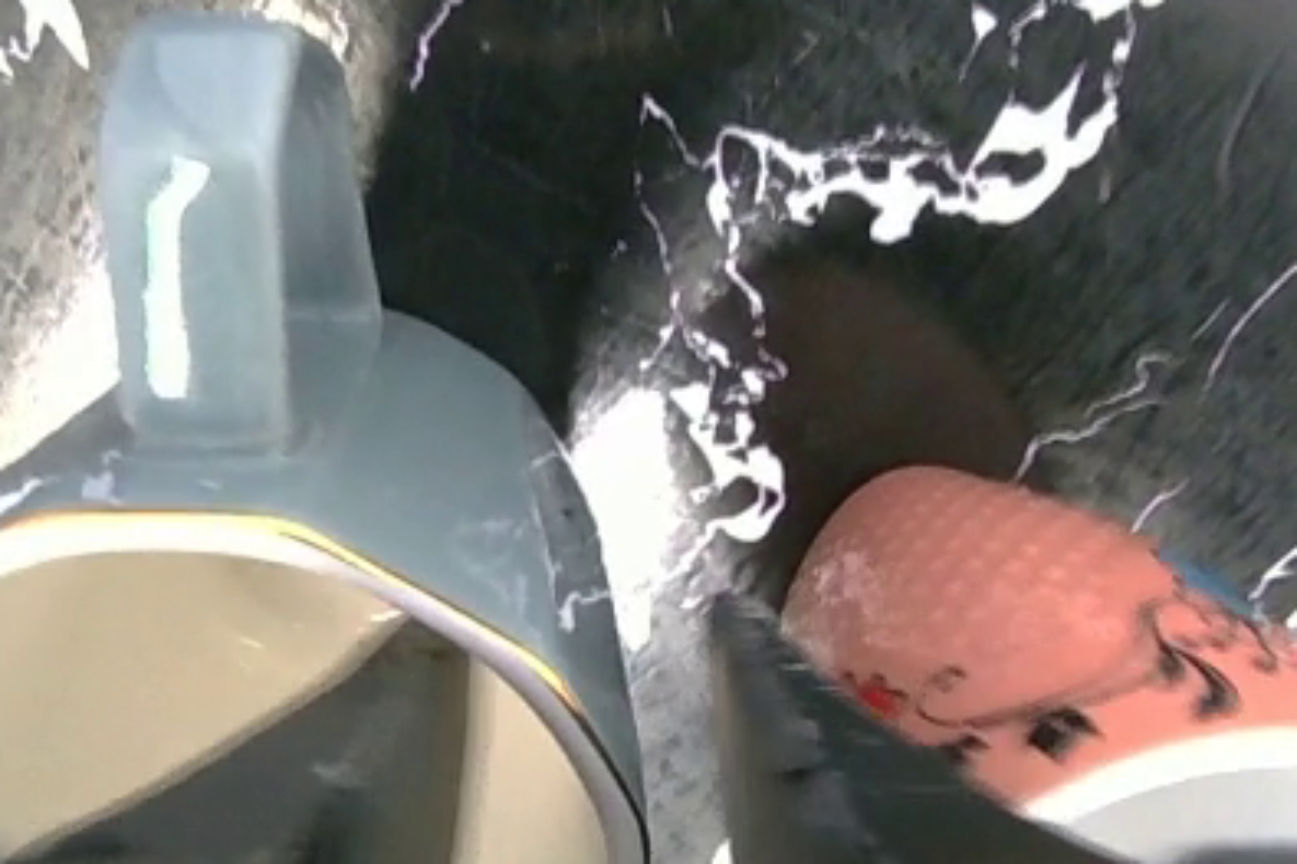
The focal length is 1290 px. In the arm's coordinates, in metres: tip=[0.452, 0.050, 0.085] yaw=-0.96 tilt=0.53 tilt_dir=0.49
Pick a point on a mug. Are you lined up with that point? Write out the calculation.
Mug: at (303, 481)
Going straight down, the gripper lands at: (595, 608)
Error right in the image ≈ -0.025 m
Error up in the image ≈ 0.030 m
Image right, in the arm's axes = (cos(yaw), sin(yaw)) = (cos(-0.96), sin(-0.96)) = (0.574, -0.819)
Image up, in the arm's axes = (-sin(yaw), cos(yaw)) = (0.819, 0.574)
Move = error right × image right + error up × image up = -0.025 × (0.574, -0.819) + 0.030 × (0.819, 0.574) = (0.010, 0.038) m
New position = tip + move = (0.452, 0.050) + (0.010, 0.038) = (0.462, 0.088) m
Length of the move = √(0.010² + 0.038²) = 0.039 m
Lined up (within 0.02 m)? 0.039 ≥ 0.02, so no
